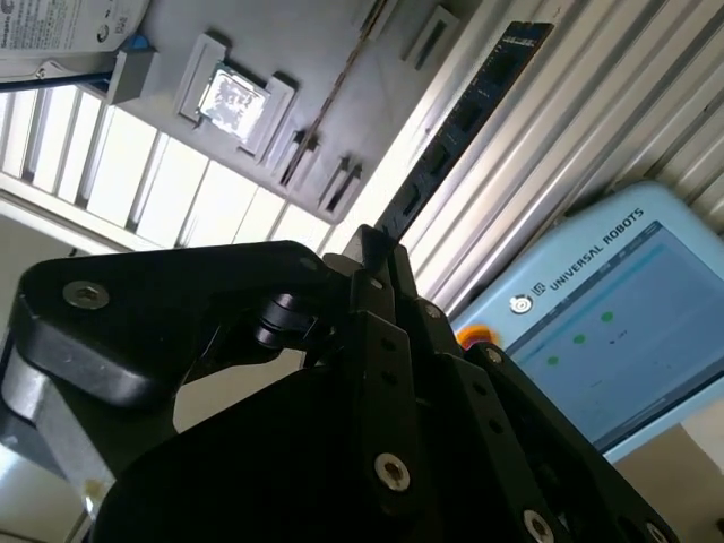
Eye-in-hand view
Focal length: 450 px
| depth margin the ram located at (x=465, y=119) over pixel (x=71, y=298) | 70 mm |
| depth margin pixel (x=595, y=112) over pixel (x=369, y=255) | 166 mm |
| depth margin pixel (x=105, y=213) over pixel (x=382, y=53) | 62 mm |
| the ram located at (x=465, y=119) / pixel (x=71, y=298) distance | 118 mm |
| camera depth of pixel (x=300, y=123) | 302 mm |
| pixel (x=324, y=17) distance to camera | 272 mm |
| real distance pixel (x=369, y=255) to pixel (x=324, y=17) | 204 mm |
